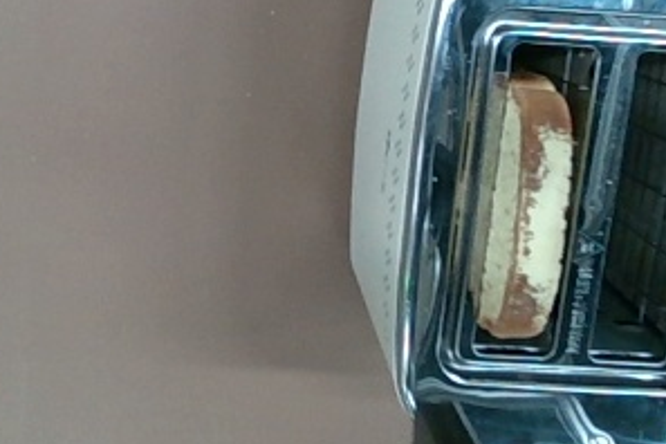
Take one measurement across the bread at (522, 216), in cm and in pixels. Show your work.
True size ≈ 10.3 cm
Edge pixels: (510, 336), (537, 75)
Size in pixels = √((537 - 510)² + (336 - 75)²) = 262 px
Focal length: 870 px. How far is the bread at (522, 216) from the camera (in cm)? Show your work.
Depth = focal length × true size / size in pixels = 870 × 10.3 / 262 = 34.2 cm
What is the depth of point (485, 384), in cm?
38.6
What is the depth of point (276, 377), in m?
0.576
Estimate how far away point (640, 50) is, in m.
0.351
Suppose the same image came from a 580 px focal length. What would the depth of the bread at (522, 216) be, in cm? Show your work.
Depth = focal length × true size / size in pixels = 580 × 10.3 / 262 = 22.8 cm
